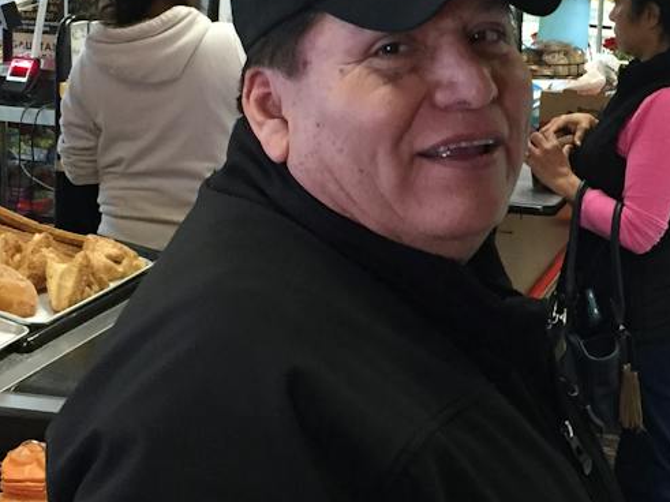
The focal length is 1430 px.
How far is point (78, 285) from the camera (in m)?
3.029
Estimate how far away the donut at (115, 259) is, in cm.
318.2
